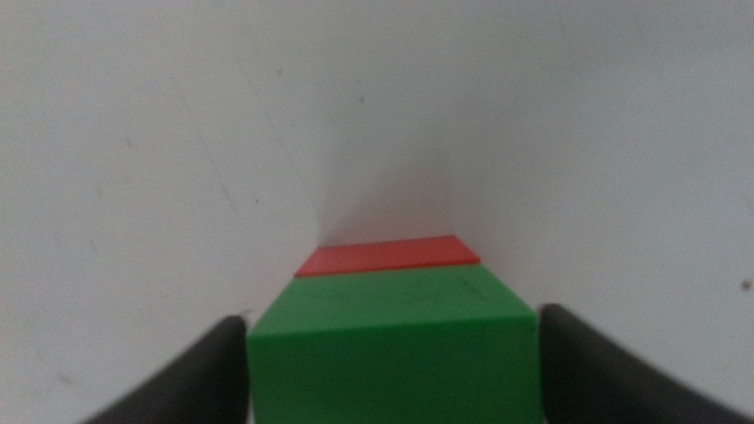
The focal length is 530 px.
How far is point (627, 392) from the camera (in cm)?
8.0
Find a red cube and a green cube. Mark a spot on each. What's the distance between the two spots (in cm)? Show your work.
Red cube: at (387, 254), depth ≈ 17.3 cm
Green cube: at (395, 346), depth ≈ 10.0 cm
Gap in the image plane ≈ 1.1 cm
Depth gap = 17.3 − 10.0 = 7.3 cm
Distance = √(gap in the image plane² + depth gap²) = √(1.1² + 7.3²) = 7.4 cm
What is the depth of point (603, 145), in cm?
18.7
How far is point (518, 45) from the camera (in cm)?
18.5
